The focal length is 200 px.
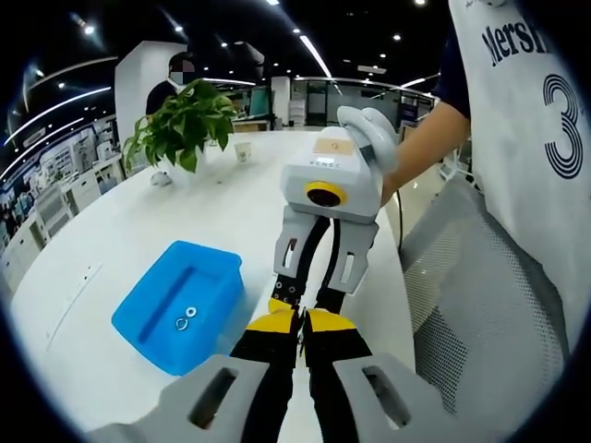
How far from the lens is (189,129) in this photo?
432mm

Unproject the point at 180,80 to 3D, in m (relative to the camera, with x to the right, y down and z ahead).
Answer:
(-0.841, -1.008, 0.902)

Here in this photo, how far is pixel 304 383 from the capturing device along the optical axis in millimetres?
149

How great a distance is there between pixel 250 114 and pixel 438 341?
1.91 m

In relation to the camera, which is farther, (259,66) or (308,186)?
(259,66)

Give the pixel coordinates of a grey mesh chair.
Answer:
[471, 304]

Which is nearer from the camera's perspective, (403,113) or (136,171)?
(136,171)

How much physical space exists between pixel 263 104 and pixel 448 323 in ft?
6.14

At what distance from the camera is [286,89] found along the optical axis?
17.798ft

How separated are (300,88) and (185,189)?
650.5 cm

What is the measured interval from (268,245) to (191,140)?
1.286ft

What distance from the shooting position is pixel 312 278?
0.897 ft

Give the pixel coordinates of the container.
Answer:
[138,319]

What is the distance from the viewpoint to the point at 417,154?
19.9 centimetres

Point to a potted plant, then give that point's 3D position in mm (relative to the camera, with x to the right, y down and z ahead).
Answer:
[180,125], at (-302, -250, 381)

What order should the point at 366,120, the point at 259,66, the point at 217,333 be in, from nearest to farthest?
1. the point at 366,120
2. the point at 217,333
3. the point at 259,66

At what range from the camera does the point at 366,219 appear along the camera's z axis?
147mm

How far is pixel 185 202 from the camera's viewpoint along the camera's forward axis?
473mm

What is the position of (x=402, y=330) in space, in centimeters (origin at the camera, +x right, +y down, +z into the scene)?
(12.7, 13.4, 19.3)

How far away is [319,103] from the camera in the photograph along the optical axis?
18.259 ft
